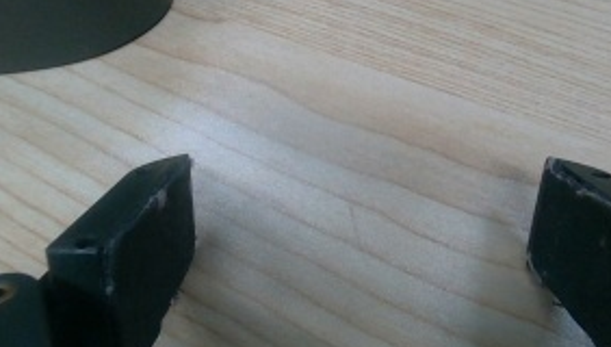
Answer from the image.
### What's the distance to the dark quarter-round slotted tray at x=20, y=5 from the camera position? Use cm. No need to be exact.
13 cm.

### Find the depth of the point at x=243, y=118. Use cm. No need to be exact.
15 cm.

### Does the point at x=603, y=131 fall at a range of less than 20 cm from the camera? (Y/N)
Y.

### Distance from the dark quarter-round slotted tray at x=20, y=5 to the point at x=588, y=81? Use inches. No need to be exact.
7 in.

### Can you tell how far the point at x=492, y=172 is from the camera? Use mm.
135 mm.

